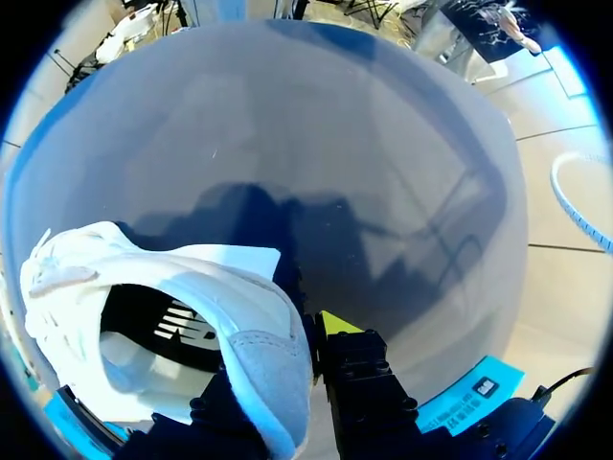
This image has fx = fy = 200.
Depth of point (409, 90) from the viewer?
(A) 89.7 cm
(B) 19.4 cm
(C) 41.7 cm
B
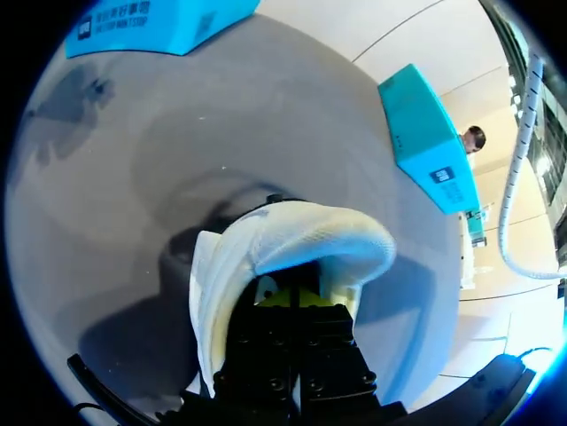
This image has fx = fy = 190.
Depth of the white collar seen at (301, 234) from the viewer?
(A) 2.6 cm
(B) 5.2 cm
B
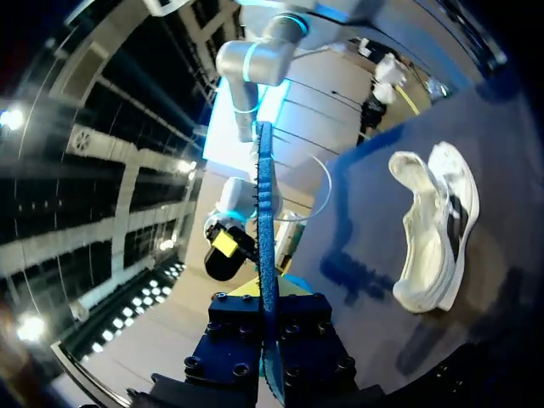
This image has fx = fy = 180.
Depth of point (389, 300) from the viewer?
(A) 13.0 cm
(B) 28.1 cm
B
